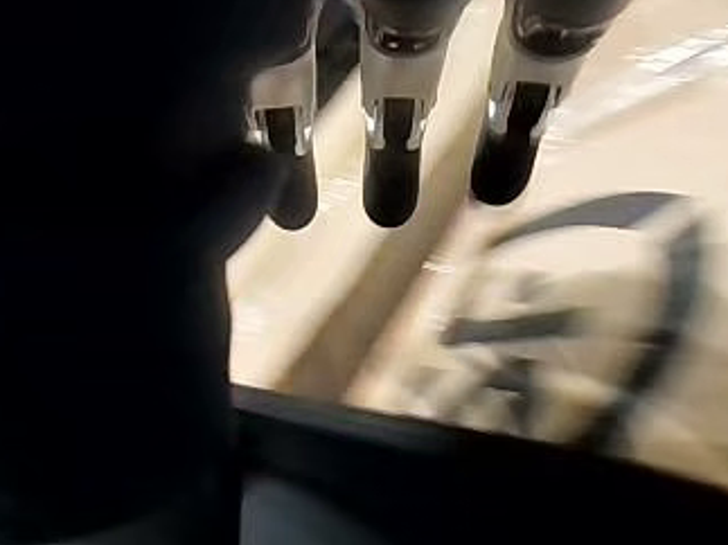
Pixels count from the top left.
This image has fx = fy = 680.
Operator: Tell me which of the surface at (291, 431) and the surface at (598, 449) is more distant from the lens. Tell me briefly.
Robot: The farther one is the surface at (291, 431).
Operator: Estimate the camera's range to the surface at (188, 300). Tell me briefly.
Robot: Looks like 3.1in.
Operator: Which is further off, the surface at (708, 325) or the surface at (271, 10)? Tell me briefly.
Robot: The surface at (708, 325) is further away.
